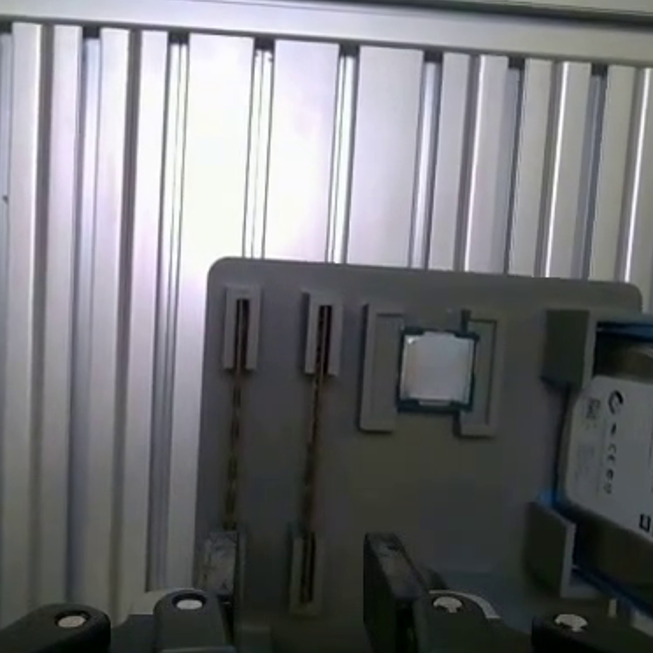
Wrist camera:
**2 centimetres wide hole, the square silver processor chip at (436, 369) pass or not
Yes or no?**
no

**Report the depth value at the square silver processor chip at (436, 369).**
~31.3 centimetres

